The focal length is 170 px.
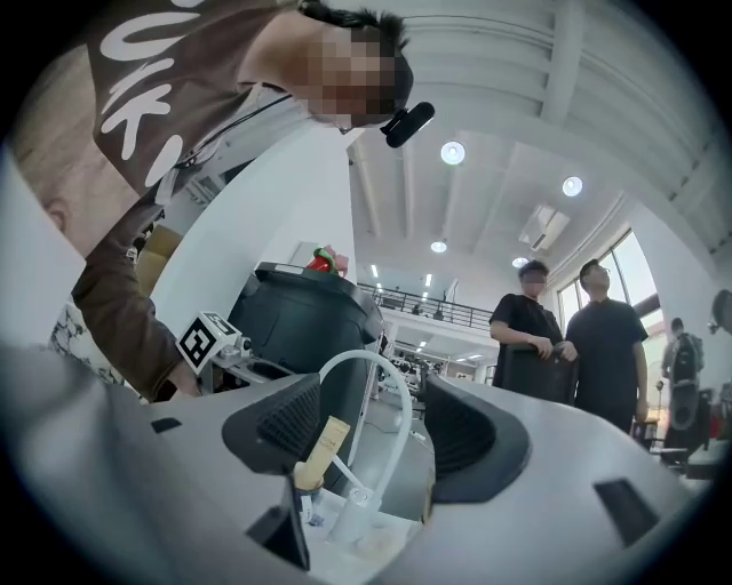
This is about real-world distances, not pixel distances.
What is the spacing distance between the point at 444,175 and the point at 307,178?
5.144m

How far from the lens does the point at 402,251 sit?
7587mm

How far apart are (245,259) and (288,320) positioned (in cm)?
30.0

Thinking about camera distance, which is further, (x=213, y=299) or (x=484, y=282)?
(x=484, y=282)

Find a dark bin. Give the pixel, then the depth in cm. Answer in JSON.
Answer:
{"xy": [302, 326], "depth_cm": 52.6}

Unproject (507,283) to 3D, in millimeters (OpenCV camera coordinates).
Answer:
(5770, -216, 6058)

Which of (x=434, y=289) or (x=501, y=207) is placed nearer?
(x=501, y=207)

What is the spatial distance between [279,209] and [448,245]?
6.843 metres

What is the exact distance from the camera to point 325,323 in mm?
530

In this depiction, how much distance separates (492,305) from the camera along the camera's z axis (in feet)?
19.239

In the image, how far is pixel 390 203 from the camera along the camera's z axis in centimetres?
588.3

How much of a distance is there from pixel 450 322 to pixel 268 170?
655.9 cm

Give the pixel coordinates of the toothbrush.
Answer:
[324,448]

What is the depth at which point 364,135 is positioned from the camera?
12.791 ft

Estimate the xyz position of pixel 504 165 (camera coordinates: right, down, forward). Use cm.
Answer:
(345.4, -314.3, 311.6)

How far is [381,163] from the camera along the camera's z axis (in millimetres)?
4611

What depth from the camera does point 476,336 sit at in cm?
543.2

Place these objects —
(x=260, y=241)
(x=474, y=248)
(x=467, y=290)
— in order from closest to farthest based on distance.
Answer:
(x=260, y=241) < (x=474, y=248) < (x=467, y=290)

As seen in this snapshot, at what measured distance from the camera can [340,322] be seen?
0.540 metres
